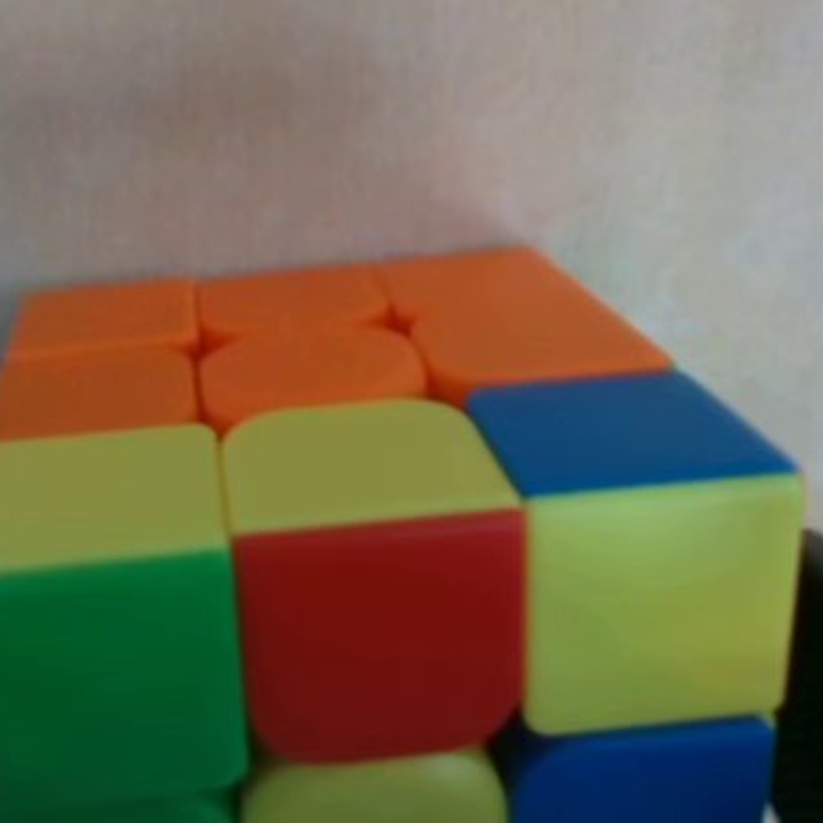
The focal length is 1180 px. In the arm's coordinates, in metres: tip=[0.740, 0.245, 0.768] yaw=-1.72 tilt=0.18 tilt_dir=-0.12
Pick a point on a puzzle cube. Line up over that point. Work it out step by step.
Puzzle cube: at (356, 571)
Going straight down, the gripper lands at: (300, 634)
Offset right in the image ~ 0.003 m
Offset up in the image ~ 0.022 m
Image right, in the arm's axes = (cos(yaw), sin(yaw)) = (cos(-1.72), sin(-1.72)) = (-0.149, -0.989)
Image up, in the arm's axes = (-sin(yaw), cos(yaw)) = (0.989, -0.149)
Move = offset right * image right + offset up * image up = 0.003 * (-0.149, -0.989) + 0.022 * (0.989, -0.149) = (0.021, -0.006) m
Target = tip + move = (0.740, 0.245) + (0.021, -0.006) = (0.761, 0.239) m
Distance to move = sqrt(0.021**2 + (-0.006)**2) = 0.022 m
Lined up before moving (within 0.02 m)? 0.022 >= 0.02, so no
